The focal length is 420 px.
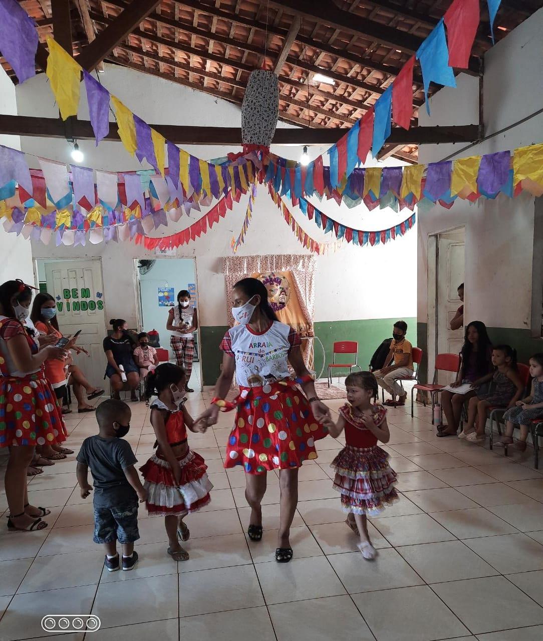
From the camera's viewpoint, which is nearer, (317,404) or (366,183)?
(317,404)

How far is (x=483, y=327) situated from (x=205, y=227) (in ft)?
12.6

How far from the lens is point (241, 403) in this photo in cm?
223

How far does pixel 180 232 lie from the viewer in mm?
6270

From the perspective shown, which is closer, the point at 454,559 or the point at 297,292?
the point at 454,559

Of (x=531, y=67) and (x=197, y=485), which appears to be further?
(x=531, y=67)

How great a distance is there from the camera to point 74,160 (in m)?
6.48

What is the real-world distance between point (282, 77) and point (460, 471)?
525cm

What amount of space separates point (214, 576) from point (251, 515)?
42cm

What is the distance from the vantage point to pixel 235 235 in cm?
712

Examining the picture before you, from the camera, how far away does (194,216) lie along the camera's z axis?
6922mm

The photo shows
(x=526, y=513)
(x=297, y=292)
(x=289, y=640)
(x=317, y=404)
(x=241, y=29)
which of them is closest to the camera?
(x=289, y=640)

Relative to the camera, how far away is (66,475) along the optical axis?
11.6 ft

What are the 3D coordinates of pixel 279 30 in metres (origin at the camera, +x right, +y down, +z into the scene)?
(0.09, -3.30, 4.83)

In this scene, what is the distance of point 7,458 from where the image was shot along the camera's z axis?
13.3ft

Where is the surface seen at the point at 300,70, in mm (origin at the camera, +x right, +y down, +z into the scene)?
(378, -3280, 5578)

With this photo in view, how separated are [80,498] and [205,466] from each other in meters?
1.34

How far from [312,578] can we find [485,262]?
11.9 feet

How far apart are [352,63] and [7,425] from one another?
16.8 feet

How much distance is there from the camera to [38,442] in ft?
8.45

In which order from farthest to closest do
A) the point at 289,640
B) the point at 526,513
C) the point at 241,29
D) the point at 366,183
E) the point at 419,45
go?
the point at 241,29 > the point at 419,45 > the point at 366,183 > the point at 526,513 > the point at 289,640

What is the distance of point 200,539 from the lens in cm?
249

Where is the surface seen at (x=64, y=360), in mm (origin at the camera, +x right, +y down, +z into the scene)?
(-2363, 455, 4855)
